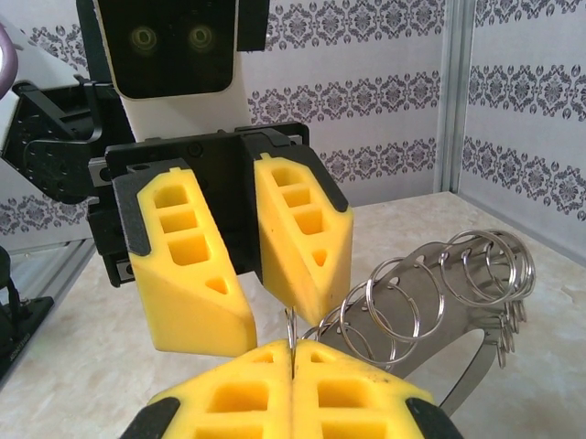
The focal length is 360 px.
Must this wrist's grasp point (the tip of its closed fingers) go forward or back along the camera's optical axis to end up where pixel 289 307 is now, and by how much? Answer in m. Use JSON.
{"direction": "forward", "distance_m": 0.036}

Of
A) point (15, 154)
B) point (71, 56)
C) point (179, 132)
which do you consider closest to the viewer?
point (179, 132)

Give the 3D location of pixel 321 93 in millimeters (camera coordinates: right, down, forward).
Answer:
(55, -249, 690)

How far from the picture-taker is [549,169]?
1.789 ft

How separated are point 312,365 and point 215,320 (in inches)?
1.17

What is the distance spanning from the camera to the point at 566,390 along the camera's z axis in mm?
310

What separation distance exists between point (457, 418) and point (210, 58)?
0.324 meters

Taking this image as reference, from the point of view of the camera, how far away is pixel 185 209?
0.112 meters

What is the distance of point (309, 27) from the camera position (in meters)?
0.640

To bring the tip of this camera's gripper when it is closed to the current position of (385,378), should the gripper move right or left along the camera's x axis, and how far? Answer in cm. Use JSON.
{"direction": "right", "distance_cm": 1.7}

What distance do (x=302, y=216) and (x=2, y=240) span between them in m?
0.798

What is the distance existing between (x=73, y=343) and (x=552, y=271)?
2.003ft

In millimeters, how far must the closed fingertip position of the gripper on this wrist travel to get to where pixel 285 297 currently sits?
39

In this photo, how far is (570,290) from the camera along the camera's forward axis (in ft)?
1.397

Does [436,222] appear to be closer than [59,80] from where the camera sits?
No

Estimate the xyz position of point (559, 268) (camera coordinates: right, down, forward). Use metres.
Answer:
(0.349, 0.059, 0.467)

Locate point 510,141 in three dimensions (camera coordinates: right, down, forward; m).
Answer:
(0.375, -0.142, 0.615)

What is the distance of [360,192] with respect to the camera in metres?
0.783

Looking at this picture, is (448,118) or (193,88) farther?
(448,118)

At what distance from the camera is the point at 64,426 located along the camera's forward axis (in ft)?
1.075

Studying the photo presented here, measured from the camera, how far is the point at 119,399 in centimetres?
34.9

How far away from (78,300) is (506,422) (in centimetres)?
53.7

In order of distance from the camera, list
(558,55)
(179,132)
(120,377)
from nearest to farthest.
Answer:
(179,132) < (120,377) < (558,55)

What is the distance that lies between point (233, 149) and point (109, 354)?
365 mm

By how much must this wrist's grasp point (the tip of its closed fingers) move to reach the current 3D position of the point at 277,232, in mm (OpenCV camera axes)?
(-6, -32, 30)

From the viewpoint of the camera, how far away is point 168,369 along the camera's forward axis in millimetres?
380

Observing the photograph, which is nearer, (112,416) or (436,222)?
(112,416)
